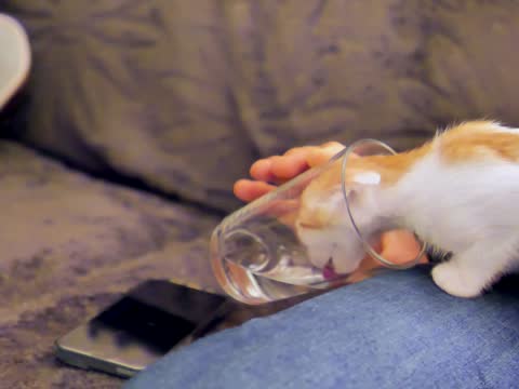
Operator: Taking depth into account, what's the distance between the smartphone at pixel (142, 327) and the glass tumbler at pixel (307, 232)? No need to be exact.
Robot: I'd say 5 inches.
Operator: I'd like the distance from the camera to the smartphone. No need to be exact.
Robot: Somewhere near 26 inches.
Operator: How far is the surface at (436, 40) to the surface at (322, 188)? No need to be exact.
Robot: Roughly 9 inches.
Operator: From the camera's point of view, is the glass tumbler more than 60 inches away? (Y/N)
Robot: N
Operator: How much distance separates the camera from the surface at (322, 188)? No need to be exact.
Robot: Somewhere near 24 inches.
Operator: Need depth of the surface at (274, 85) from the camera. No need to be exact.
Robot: The surface at (274, 85) sits about 32 inches away.
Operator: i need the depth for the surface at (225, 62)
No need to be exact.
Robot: Looks like 32 inches.
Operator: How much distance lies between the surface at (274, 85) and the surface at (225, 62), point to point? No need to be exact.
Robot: Just about 2 inches.
